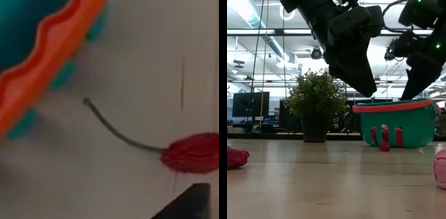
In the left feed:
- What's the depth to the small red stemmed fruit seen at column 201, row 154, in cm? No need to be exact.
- Approximately 19 cm.
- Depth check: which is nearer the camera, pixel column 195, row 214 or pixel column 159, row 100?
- Pixel column 195, row 214.
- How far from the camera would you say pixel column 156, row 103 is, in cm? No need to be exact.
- Approximately 21 cm.
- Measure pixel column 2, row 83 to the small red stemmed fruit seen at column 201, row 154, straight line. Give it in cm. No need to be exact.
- Approximately 9 cm.
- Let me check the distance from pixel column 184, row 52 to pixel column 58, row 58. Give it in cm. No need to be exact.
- Approximately 9 cm.
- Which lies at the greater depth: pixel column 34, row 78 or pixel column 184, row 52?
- Pixel column 184, row 52.
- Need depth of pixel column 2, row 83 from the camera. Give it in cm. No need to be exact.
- Approximately 14 cm.
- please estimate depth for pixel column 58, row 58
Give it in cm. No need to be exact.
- Approximately 14 cm.
